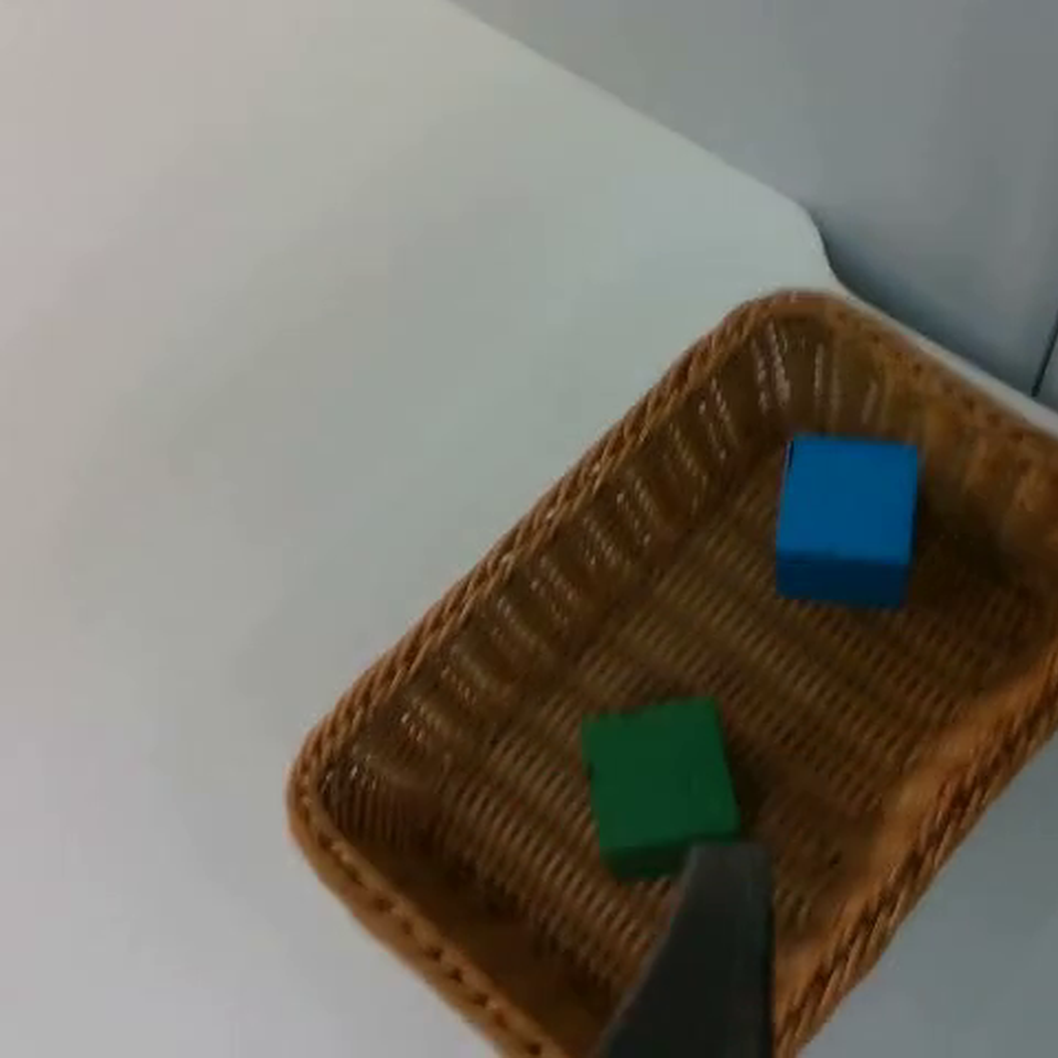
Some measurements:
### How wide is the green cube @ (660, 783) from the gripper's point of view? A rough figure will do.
0.05 meters

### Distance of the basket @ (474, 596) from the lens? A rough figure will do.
0.49 meters

